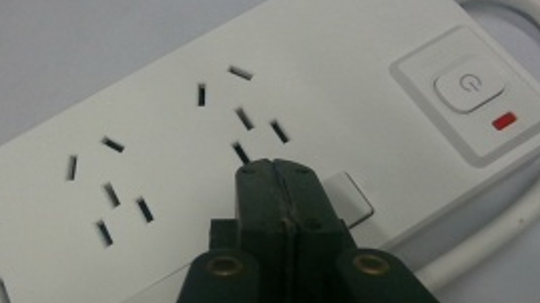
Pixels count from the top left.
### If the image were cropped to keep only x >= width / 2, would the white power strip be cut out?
no

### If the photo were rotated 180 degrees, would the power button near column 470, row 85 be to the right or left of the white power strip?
left

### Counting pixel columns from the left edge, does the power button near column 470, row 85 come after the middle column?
yes

